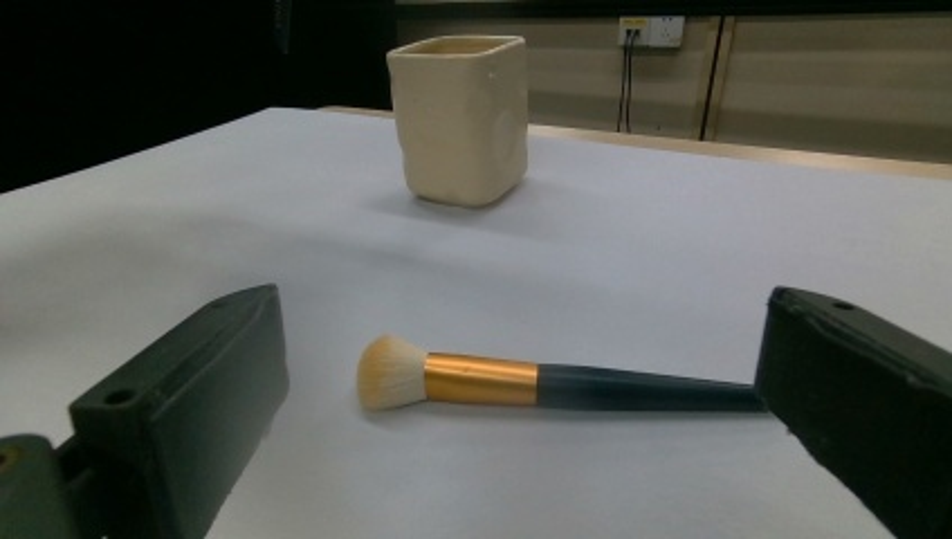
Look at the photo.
Could you tell me how long the cup @ x=456, y=72 is in the real world (centimeters)? No need to be exact. Write numbers in words.
Answer:
Thirteen centimetres.
Could you tell me how long the gold ferrule @ x=463, y=378 is in the real world (centimeters)? No need to be exact. Write numbers in words.
Answer:
Four centimetres.
Tell me if the cup @ x=456, y=72 would slide into a 5 centimetres opening without touching the sides. Return a boolean.
Answer:
False
check: width of the gold ferrule @ x=463, y=378 < 3.9 centimetres? Return a boolean.
Answer:
True
Depth of the makeup brush @ x=405, y=376 from the viewer (centimeters)? No need to be exact. Write numbers in words.
Answer:
Twenty centimetres.
